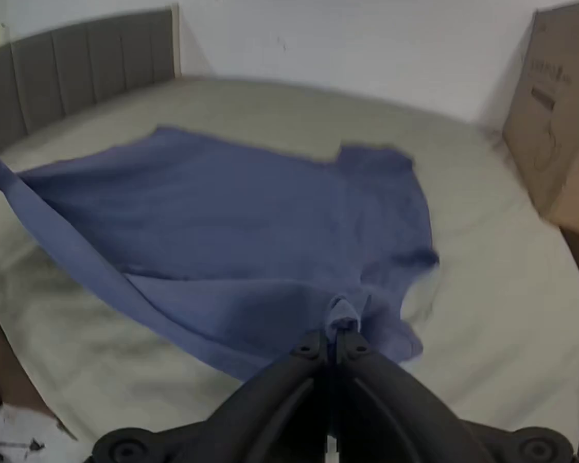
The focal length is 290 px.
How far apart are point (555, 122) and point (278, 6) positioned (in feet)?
3.46

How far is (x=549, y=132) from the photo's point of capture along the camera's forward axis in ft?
1.51

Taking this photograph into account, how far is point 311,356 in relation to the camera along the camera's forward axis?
0.09 m

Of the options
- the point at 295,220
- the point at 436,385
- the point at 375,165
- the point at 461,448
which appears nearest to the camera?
the point at 461,448

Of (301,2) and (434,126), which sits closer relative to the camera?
(434,126)

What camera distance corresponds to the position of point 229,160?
1.701 ft

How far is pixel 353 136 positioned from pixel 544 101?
1.729 ft

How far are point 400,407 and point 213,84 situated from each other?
1.27 metres

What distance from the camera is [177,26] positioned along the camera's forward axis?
1.14 meters

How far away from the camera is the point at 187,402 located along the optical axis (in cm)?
22.2

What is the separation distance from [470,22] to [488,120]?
369 millimetres

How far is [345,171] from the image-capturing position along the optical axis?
1.688 feet

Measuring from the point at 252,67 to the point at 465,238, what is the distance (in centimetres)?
114.2

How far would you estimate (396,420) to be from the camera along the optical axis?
5.7cm

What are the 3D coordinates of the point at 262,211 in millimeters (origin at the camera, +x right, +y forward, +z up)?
(-39, 418, 28)

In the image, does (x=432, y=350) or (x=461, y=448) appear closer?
(x=461, y=448)

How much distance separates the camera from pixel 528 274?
33.2cm

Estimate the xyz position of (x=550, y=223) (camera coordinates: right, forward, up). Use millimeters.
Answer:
(523, 429, 7)

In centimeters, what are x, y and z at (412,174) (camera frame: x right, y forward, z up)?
(23.9, 52.9, 11.2)

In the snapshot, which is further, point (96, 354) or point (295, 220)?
point (295, 220)

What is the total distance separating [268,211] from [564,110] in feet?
2.12

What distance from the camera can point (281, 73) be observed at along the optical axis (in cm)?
111.5

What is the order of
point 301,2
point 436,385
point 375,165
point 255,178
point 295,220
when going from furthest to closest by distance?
point 301,2
point 375,165
point 255,178
point 295,220
point 436,385
